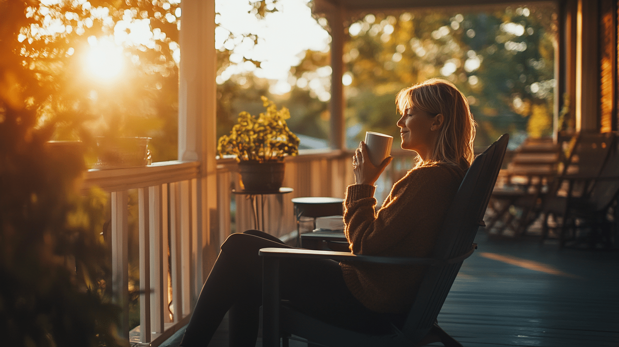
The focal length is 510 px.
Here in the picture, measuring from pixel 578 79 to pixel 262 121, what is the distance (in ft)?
16.5

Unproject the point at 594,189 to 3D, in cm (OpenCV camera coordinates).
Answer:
(272, 15, 489)

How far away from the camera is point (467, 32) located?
75.0 feet

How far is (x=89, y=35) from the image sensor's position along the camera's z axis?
123 cm

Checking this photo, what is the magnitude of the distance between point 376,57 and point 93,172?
915 inches

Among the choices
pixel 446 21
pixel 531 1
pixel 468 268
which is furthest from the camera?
pixel 446 21

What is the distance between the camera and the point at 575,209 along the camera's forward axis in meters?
4.80

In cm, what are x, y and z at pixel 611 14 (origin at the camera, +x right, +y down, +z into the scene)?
(330, -173, 557)

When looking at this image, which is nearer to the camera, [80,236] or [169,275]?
[80,236]

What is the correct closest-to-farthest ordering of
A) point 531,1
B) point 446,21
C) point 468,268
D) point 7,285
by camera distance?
point 7,285 → point 468,268 → point 531,1 → point 446,21

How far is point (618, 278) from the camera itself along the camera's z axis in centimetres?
368

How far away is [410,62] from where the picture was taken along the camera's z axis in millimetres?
22984

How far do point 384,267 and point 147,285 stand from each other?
1127mm

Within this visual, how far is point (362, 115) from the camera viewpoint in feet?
86.4

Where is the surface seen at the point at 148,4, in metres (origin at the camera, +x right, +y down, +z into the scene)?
(-0.99, -1.04, 3.13)

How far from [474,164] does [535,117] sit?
17.8 meters

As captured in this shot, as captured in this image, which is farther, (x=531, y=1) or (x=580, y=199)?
(x=531, y=1)

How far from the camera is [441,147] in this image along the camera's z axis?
164 cm

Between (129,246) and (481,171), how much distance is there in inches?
135

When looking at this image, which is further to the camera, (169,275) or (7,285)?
(169,275)

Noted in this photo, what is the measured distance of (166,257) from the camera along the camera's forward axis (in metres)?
2.45

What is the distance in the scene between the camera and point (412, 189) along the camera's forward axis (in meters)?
1.51

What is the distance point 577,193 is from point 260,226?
3.44 metres
